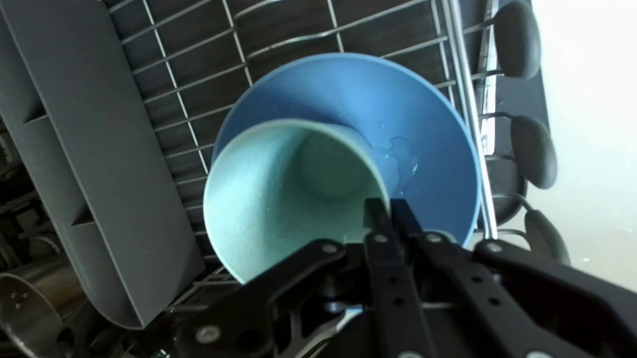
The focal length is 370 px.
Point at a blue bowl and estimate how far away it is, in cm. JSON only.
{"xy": [350, 90], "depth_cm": 23.3}
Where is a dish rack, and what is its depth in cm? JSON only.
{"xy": [151, 62], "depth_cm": 36.0}
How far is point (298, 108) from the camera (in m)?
0.245
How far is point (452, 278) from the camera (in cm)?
9.8
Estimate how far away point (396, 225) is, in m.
0.146
